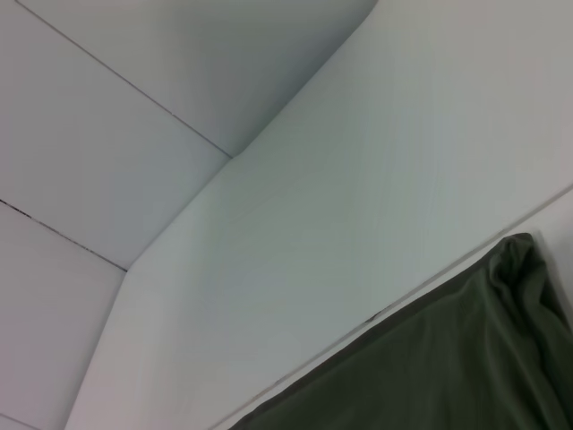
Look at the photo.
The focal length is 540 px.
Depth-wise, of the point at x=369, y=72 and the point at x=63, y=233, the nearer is the point at x=369, y=72.
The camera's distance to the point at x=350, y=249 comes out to 49 centimeters.
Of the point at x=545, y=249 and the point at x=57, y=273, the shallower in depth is the point at x=545, y=249.
